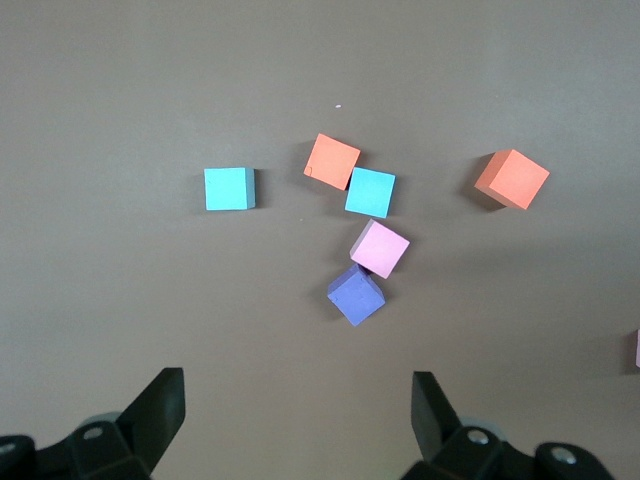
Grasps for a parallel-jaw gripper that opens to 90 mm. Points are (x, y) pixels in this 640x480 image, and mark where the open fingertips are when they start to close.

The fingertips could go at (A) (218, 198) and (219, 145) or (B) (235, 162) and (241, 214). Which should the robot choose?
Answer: B

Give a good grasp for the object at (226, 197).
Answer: [[229, 159], [234, 218]]

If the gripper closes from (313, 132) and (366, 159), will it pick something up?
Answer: Yes

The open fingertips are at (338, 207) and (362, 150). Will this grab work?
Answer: Yes

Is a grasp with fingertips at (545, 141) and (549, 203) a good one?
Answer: No

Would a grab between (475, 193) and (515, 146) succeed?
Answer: Yes

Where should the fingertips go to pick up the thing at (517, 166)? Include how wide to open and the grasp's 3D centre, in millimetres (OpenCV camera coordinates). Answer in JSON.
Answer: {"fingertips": [[494, 207], [524, 152]], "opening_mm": 87, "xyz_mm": [270, -94, 561]}

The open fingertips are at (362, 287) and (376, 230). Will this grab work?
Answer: No

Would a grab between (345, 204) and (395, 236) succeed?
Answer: No

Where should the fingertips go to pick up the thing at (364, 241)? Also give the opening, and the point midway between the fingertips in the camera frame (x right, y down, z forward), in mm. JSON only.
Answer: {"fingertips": [[353, 233], [399, 263]], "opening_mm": 83, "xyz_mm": [80, 7, 584]}

